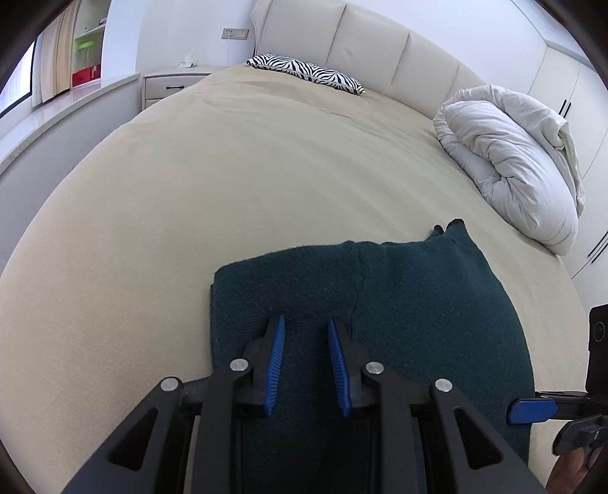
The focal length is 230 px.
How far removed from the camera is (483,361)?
5.32 inches

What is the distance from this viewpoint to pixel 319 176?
242mm

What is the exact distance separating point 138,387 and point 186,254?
8.8 cm

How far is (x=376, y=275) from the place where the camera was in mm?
167

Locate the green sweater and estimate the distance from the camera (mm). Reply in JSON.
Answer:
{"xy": [418, 304], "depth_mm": 159}

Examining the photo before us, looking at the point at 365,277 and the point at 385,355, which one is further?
the point at 365,277

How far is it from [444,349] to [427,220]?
17.7cm

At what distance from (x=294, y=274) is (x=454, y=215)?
0.991 feet

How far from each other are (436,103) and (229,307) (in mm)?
1847

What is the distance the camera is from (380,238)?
0.204 meters

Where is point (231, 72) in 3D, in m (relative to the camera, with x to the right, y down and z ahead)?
(-0.280, -0.734, 0.644)

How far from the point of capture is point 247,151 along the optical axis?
23.8 cm

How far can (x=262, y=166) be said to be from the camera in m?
0.224

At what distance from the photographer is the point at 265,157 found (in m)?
0.238

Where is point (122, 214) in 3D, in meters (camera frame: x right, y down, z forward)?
(-0.143, -0.037, 0.139)

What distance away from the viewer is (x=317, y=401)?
0.106 m

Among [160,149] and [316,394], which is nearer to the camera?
[316,394]

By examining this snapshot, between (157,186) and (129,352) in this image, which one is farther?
(157,186)
